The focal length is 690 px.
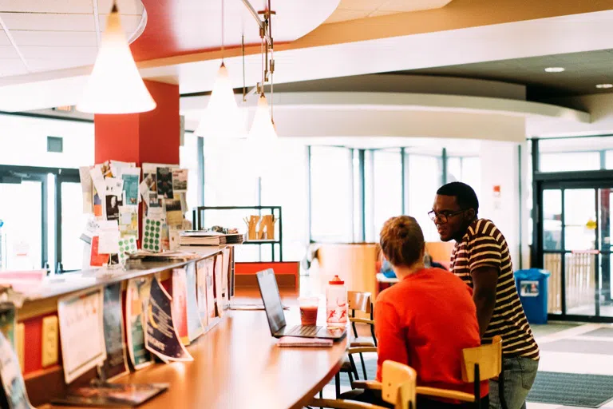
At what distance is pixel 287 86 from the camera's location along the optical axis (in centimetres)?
981

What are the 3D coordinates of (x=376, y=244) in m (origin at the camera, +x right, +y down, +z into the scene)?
(1.01, 0.57, 10.06)

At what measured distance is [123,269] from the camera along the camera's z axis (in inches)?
108

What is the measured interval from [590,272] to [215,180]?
20.0 ft

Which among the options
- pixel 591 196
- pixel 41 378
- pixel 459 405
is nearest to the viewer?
pixel 41 378

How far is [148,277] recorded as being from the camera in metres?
2.68

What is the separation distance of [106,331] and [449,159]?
12.0 m

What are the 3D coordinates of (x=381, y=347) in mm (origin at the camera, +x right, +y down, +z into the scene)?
(278, 529, 2559)

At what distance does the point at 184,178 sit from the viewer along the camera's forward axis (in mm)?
5996

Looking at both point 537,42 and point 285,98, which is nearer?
point 537,42

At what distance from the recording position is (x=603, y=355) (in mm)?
8023

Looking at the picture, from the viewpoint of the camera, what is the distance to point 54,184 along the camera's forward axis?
9531 mm

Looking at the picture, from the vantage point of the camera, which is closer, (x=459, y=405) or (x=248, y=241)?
(x=459, y=405)

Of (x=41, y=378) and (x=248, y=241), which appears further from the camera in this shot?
(x=248, y=241)

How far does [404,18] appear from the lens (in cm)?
477

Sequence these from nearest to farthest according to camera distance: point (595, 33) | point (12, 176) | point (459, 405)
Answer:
point (459, 405), point (595, 33), point (12, 176)

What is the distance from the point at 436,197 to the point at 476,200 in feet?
0.58

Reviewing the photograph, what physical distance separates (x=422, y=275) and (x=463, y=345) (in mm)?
302

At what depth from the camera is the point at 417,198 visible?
1367cm

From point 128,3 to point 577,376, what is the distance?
5549mm

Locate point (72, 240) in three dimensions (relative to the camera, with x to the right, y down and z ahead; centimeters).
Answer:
(-336, 51, 995)

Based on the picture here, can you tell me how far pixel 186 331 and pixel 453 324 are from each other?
45.4 inches

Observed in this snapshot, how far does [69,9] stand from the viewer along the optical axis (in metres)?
4.23
